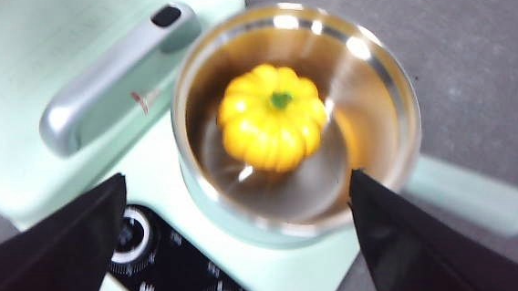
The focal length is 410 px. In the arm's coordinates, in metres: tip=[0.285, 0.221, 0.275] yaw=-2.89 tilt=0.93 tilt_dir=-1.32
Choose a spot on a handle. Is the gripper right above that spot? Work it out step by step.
Handle: pixel (110, 83)
Where the gripper would land: (232, 277)
Offset right in the picture: about -0.084 m
Offset up in the picture: about 0.107 m
Picture right, in the arm's axes = (cos(yaw), sin(yaw)) = (cos(-2.89), sin(-2.89)) = (-0.969, -0.249)
Picture up, in the arm's axes = (-sin(yaw), cos(yaw)) = (0.249, -0.969)
Move = offset right * picture right + offset up * picture up = -0.084 * (-0.969, -0.249) + 0.107 * (0.249, -0.969) = (0.108, -0.083) m
Target = tip + move = (0.285, 0.221) + (0.108, -0.083) = (0.393, 0.138) m
Distance to move = sqrt(0.108^2 + (-0.083)^2) = 0.136 m
Lined up (within 0.02 m)? 0.136 >= 0.02, so no
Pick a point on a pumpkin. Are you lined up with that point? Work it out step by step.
Pumpkin: pixel (272, 116)
Where the gripper would land: (232, 277)
Offset right in the picture: about 0.026 m
Offset up in the picture: about 0.098 m
Picture right, in the arm's axes = (cos(yaw), sin(yaw)) = (cos(-2.89), sin(-2.89)) = (-0.969, -0.249)
Picture up, in the arm's axes = (-sin(yaw), cos(yaw)) = (0.249, -0.969)
Move = offset right * picture right + offset up * picture up = 0.026 * (-0.969, -0.249) + 0.098 * (0.249, -0.969) = (-0.001, -0.101) m
Target = tip + move = (0.285, 0.221) + (-0.001, -0.101) = (0.284, 0.120) m
Distance to move = sqrt((-0.001)^2 + (-0.101)^2) = 0.101 m
Lined up (within 0.02 m)? 0.101 >= 0.02, so no
